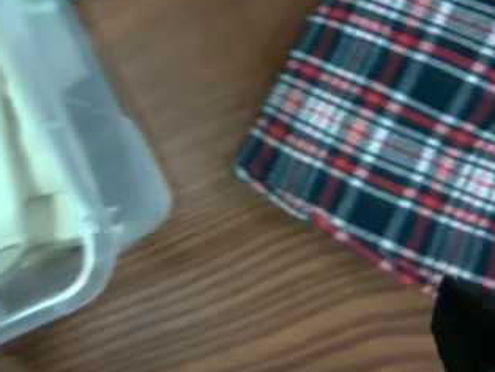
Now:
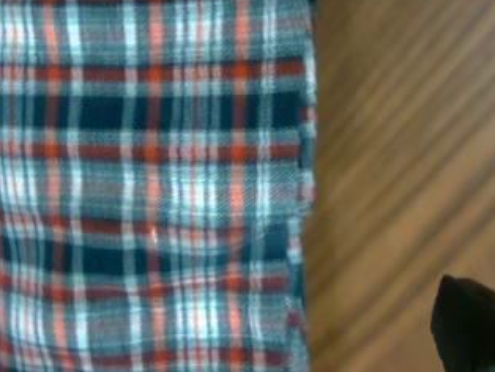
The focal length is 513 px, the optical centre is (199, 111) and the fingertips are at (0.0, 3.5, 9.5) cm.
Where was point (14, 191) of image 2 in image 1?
out of view
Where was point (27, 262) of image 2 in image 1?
[350, 64]
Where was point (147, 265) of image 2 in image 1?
[473, 112]
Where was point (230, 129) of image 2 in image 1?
out of view
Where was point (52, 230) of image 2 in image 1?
[397, 43]
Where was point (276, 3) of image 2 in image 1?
out of view
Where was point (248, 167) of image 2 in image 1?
out of view
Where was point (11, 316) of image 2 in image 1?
[306, 105]
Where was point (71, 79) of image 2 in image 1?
out of view
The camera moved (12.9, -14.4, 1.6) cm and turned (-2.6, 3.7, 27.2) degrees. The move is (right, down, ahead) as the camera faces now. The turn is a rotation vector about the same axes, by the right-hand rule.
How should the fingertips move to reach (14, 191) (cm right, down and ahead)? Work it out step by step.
In image 1: out of view, so can't triangulate
Estimated depth ~ 25.2 cm
Right of the camera = (x - centre x) * depth / focal length = (14 - 199) * 25.2 / 513 = -9.1 cm
Down from the camera = (y - centre y) * depth / focal length = (191 - 111) * 25.2 / 513 = 3.9 cm
Offset = (right, down, depth) - fingertips = (-9.1, 3.9, 25.2) - (0.0, 3.5, 9.5) = (-9.1, 0.4, 15.7) cm
If I closed now, would that point be between the fingertips? no
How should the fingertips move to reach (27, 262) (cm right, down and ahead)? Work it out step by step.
In image 1: (350, 64)
Lens distortion: small
Corrected for the turn = (350, 64) rotated by (2.6, -3.7, -27.2) degrees = (274, -14)
Parallax in y = -14 - 262 = -276 px
Pixels from centre = -14 - 111 = -125 px
Depth = (focal length * move down - pixels from centre * move ahead) / parallax = (513 * (-14.4) - (-125) * 1.6) / (-276) = (-7387.2 - (-200)) / (-276) = -7187.2 / (-276) = 26.0 cm
Right of the camera = (x - centre x) * depth / focal length = (27 - 199) * 26.0 / 513 = -8.7 cm
Down from the camera = (y - centre y) * depth / focal length = (262 - 111) * 26.0 / 513 = 7.7 cm
Offset = (right, down, depth) - fingertips = (-8.7, 7.7, 26.0) - (0.0, 3.5, 9.5) = (-8.7, 4.2, 16.5) cm
If I closed now, would that point be between the fingertips? no
